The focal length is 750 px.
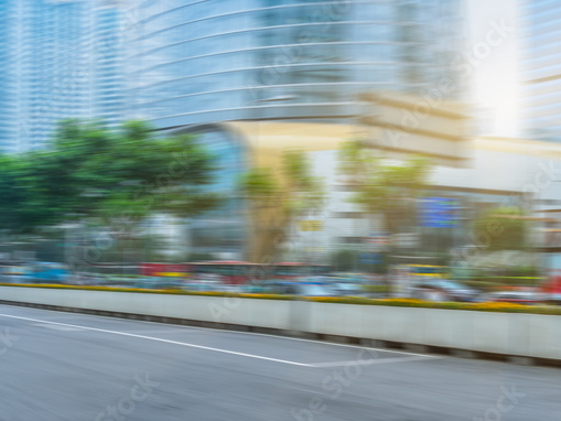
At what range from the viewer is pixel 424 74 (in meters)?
76.9

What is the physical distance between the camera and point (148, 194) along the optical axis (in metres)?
43.6

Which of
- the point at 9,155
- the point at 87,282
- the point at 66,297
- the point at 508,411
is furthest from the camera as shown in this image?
the point at 9,155

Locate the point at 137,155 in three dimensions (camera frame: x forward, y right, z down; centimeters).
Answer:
(4283, -773, -293)

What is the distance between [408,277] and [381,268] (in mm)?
1005

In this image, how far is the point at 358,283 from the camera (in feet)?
76.9

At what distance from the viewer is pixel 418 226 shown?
2308cm

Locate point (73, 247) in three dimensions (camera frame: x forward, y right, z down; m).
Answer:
(44.09, -11.53, 2.14)

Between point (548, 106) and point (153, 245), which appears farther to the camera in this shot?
point (548, 106)

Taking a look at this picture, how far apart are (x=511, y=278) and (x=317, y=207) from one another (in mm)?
19087

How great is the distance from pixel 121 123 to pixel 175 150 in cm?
334

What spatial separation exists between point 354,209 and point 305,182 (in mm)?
7145

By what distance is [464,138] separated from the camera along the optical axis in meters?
22.1

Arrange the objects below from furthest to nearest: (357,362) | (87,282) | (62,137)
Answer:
(62,137)
(87,282)
(357,362)

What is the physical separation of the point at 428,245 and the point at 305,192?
779 inches

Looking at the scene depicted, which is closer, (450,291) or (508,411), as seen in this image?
(508,411)

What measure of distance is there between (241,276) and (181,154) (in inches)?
581

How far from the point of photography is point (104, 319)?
2590 centimetres

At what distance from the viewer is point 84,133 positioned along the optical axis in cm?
4461

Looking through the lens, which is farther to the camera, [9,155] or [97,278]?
[9,155]

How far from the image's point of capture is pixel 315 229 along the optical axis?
33.4 m

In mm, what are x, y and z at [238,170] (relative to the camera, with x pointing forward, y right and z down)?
(67620, -3571, -3487)

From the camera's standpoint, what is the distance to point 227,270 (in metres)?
32.3
